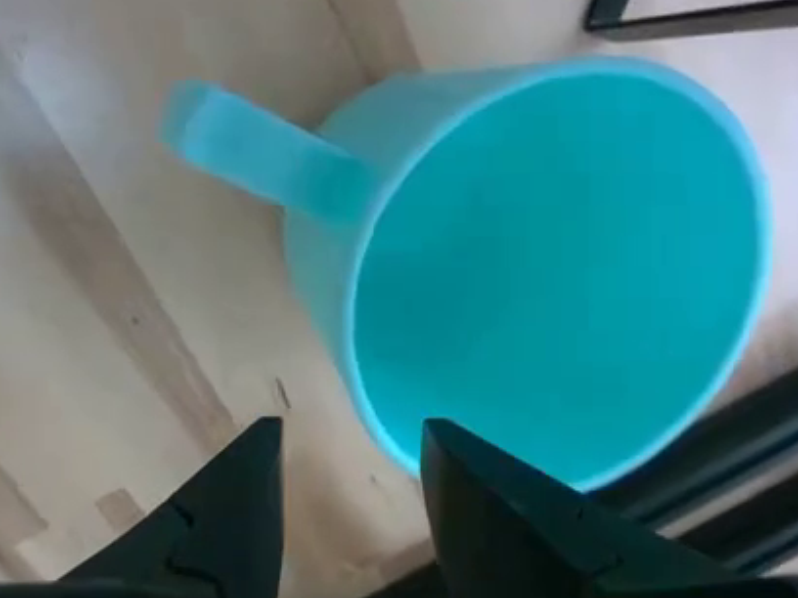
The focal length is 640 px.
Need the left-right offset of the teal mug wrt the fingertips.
53 mm right
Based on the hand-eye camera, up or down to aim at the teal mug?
up
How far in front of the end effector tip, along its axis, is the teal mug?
91 mm
